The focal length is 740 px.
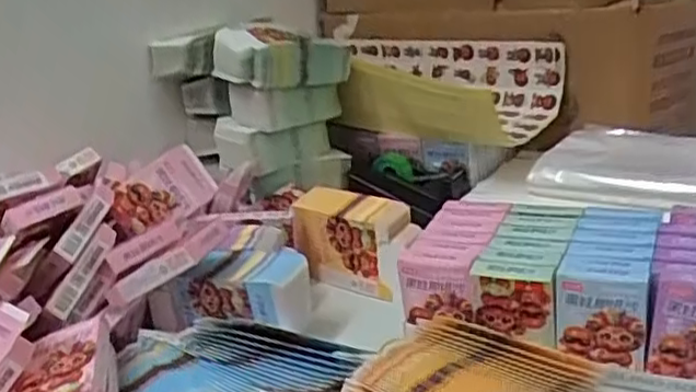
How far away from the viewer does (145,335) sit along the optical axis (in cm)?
64.1

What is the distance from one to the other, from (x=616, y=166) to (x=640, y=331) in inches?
13.92

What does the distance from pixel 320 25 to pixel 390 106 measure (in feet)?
0.991

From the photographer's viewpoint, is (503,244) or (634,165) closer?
(503,244)

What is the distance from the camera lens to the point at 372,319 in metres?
0.777

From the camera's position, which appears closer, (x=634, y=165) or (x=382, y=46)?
(x=634, y=165)

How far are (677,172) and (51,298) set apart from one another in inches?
25.95

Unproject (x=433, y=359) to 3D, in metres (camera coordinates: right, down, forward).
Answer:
(0.065, 0.123, 0.553)

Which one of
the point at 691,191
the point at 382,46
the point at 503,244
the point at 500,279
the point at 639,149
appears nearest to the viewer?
the point at 500,279

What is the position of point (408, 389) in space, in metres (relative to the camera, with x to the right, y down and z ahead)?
(0.044, 0.140, 0.533)

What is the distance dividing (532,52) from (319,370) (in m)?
0.592

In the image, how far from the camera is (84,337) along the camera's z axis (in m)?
0.557

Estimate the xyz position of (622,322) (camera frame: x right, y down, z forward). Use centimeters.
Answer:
(20.8, 9.6, 56.0)

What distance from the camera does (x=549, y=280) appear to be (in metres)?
0.572

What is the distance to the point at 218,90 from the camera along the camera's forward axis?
89.3 centimetres

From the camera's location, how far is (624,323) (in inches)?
22.03

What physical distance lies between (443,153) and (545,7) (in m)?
0.241

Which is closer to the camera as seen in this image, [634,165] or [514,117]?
[634,165]

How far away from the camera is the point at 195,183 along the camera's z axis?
800 mm

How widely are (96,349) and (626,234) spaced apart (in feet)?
1.436

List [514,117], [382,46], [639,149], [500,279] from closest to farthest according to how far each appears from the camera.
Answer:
[500,279] < [639,149] < [514,117] < [382,46]

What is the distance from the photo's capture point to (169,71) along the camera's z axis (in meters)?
0.926

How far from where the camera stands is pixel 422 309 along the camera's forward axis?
2.104 ft
